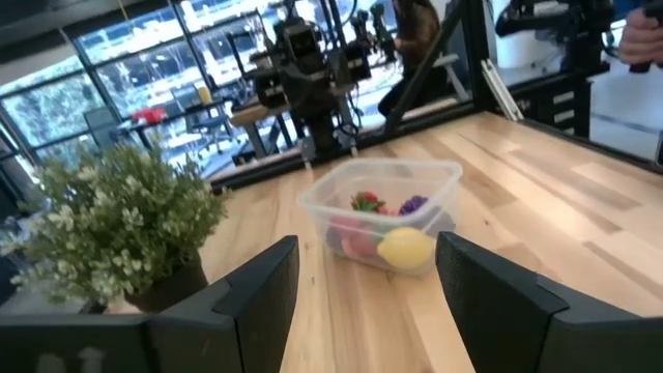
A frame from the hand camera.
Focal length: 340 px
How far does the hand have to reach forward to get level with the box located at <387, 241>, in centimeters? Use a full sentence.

The forward offset of the box located at <387, 241> from the gripper's fingertips along the approach axis is 19.7 centimeters.

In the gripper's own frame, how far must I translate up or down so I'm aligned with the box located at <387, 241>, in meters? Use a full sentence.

The TCP, moving up or down in the gripper frame to center on the box located at <387, 241>, needs to go 0.105 meters down.

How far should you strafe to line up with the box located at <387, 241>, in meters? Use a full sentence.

The horizontal offset in the image from the tool tip to the box located at <387, 241> is 0.041 meters to the right.

